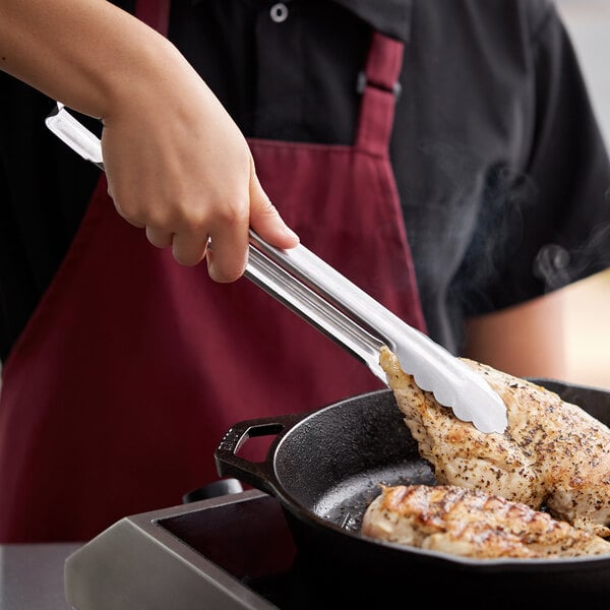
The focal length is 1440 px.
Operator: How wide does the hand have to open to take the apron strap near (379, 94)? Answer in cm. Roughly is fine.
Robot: 3 cm
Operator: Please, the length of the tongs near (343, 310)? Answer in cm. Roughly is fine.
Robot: 29 cm
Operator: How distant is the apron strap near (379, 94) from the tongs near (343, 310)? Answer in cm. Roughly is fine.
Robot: 30 cm
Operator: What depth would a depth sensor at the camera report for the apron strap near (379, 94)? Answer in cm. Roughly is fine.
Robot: 103 cm
